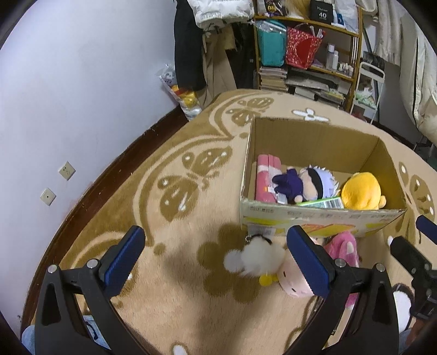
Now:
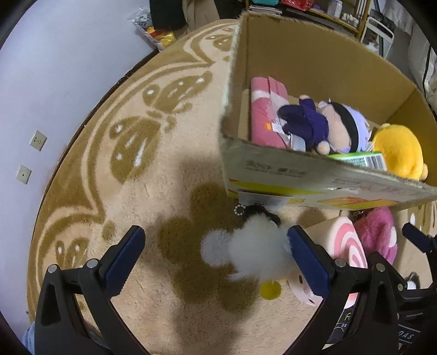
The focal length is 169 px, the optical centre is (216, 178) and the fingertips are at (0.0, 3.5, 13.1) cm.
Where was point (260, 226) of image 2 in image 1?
[259, 242]
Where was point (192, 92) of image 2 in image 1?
[219, 163]
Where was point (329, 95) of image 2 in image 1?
[310, 161]
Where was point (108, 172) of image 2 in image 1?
[158, 212]
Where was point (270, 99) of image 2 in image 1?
[268, 171]
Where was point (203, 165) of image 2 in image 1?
[227, 212]
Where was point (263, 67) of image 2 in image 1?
[265, 147]
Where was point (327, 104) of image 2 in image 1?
[305, 170]
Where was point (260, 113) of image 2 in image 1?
[261, 180]
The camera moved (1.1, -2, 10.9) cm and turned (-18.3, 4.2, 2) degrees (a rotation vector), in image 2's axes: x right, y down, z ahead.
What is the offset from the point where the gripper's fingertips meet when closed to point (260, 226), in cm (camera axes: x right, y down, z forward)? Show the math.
In image 1: (259, 242)
Lens distortion: too large to triangulate
Depth ~ 10.9 cm
Right of the camera ~ 3.0 cm
Down from the camera ~ 3.3 cm
From the fingertips = (right, down, depth) - fingertips = (3.0, 3.3, 10.9) - (0.0, 3.5, 13.1) = (3.0, -0.2, -2.2) cm
Would the fingertips close on that exact spot? maybe
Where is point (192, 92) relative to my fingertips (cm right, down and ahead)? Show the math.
In image 1: (219, 163)
Lens distortion: too large to triangulate
Depth ~ 21.2 cm
Right of the camera ~ -3.3 cm
Down from the camera ~ -11.9 cm
From the fingertips = (right, down, depth) - fingertips = (-3.3, -11.9, 21.2) - (0.0, 3.5, 13.1) = (-3.3, -15.4, 8.1) cm
Would the fingertips close on that exact spot? no
